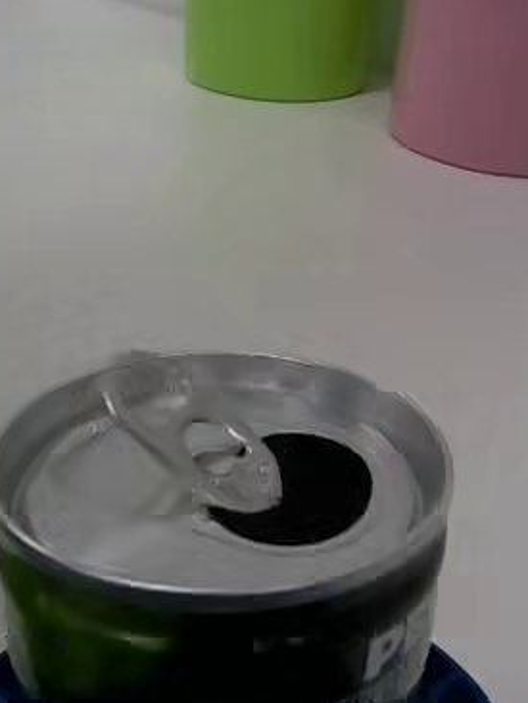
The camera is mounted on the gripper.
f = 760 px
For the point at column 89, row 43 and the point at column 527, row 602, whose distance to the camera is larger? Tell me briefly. The point at column 89, row 43, by depth.
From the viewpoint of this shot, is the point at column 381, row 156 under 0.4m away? No.
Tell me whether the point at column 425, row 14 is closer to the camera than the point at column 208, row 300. No.
